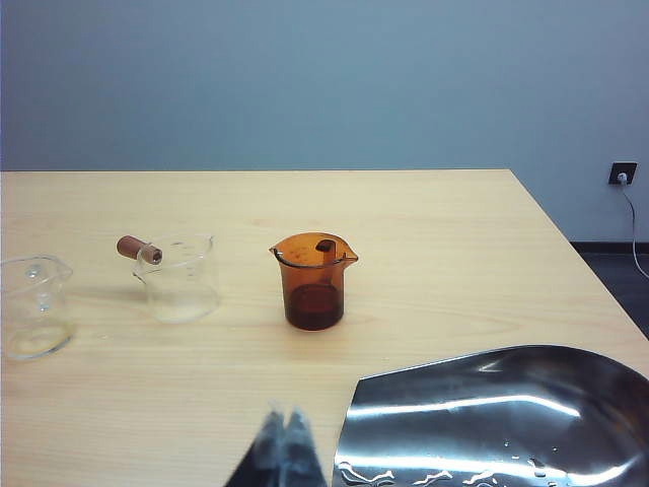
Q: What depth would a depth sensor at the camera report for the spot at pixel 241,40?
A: 161.9 centimetres
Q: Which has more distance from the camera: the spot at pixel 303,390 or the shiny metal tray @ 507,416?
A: the spot at pixel 303,390
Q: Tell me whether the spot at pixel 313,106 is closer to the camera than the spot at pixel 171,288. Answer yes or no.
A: no
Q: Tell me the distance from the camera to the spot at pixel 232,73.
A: 167.6 centimetres
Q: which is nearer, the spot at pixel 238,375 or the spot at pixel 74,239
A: the spot at pixel 238,375
